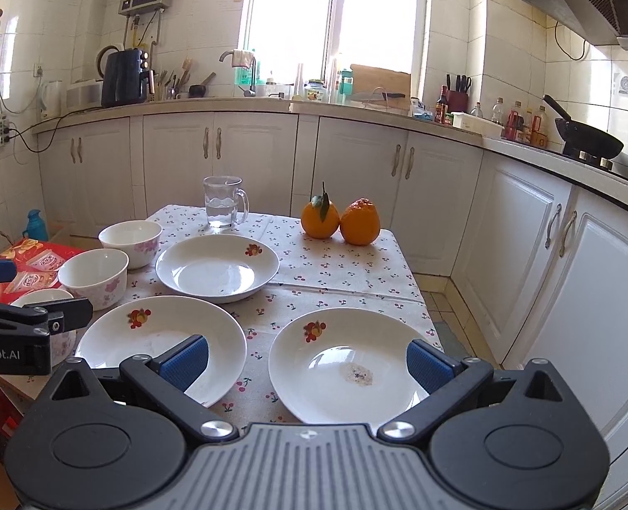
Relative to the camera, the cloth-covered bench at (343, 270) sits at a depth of 21 inches.
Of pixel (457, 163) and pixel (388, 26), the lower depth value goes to pixel (457, 163).
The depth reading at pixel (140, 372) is 3 inches.
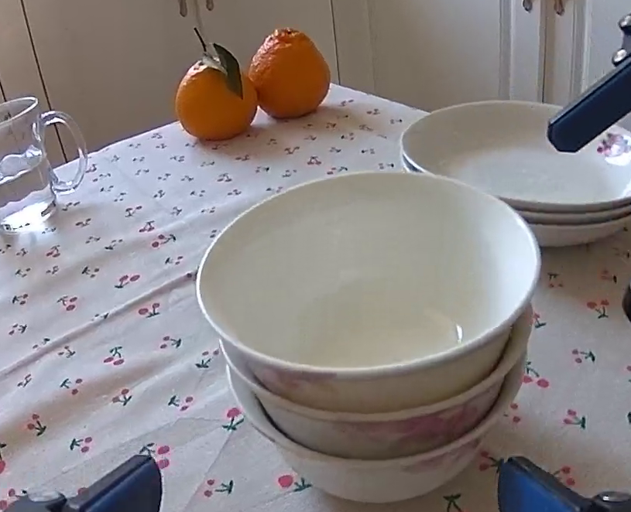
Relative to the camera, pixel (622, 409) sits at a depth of 9 inches.
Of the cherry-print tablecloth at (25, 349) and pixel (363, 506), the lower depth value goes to pixel (363, 506).
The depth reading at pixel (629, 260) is 13 inches.
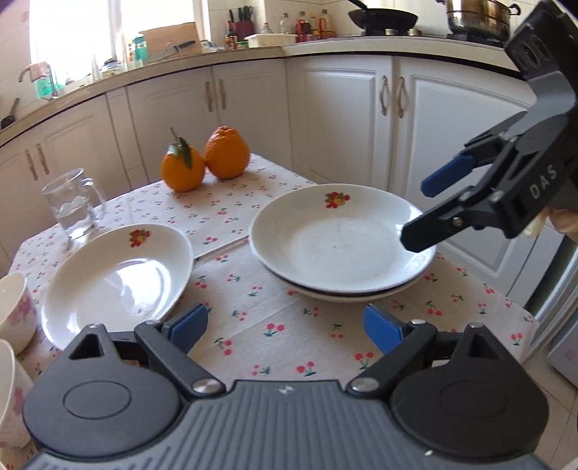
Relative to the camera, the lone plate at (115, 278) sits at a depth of 10 inches.
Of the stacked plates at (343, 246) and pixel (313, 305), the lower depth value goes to pixel (313, 305).
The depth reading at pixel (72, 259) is 10 inches.
